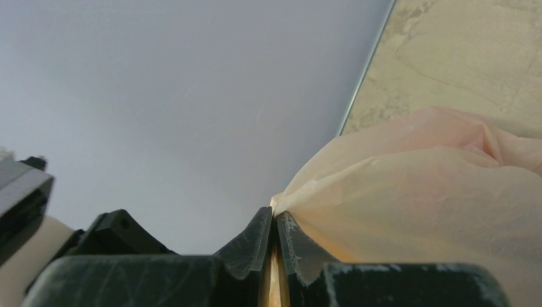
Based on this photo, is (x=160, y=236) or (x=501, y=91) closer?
(x=501, y=91)

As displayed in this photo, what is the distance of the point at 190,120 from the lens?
1.633ft

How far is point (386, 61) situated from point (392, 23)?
0.058 meters

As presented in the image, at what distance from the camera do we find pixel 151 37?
1.437 feet

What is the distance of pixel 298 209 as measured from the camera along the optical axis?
0.141 meters

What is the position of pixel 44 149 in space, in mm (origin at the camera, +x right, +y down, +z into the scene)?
(-348, -7, 464)

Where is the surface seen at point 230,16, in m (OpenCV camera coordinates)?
(-0.059, -0.202, 0.451)

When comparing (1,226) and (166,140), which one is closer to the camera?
(1,226)

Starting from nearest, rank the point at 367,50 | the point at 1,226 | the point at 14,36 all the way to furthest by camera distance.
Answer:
the point at 1,226
the point at 14,36
the point at 367,50

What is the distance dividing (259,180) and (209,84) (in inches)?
7.85

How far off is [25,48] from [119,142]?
169mm

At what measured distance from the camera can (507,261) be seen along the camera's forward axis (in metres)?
0.183

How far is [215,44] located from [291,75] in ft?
0.427

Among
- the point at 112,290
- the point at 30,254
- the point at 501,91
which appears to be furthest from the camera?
the point at 501,91

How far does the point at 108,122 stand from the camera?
1.541 feet

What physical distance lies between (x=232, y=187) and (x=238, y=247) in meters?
0.480

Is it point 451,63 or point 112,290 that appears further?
point 451,63

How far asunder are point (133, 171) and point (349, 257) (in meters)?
0.454

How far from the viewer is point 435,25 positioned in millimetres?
349

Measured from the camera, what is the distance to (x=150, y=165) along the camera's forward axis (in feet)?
1.681

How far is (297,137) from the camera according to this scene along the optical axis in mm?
549

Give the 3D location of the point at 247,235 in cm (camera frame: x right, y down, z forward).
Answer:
(-0.8, 2.8, 10.1)

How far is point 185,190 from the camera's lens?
545mm
